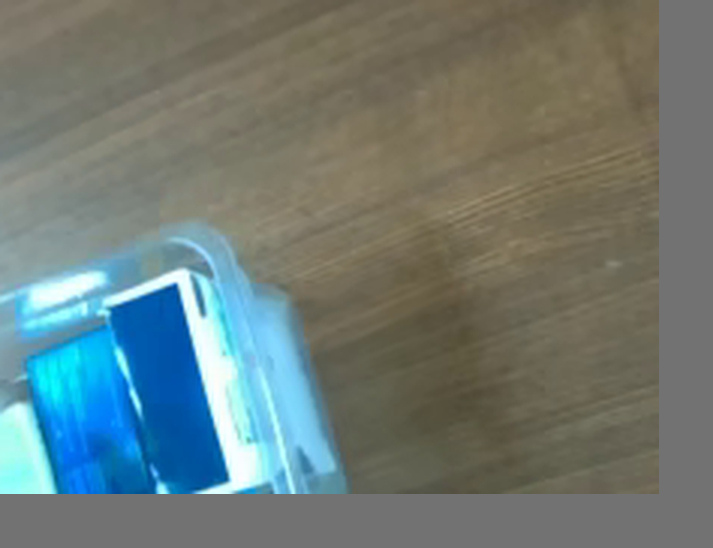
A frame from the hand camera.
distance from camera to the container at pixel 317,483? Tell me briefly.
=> Somewhere near 16.9 inches.
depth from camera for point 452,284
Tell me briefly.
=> 17.1 inches from the camera.
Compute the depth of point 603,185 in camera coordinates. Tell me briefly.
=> 16.5 inches, roughly.
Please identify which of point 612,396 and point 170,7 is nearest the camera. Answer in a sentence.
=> Point 612,396 is closer to the camera.
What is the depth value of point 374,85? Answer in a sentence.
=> That's 18.1 inches.
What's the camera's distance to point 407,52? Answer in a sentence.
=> The camera is 18.1 inches from point 407,52.
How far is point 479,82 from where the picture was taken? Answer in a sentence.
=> It's about 17.5 inches away.
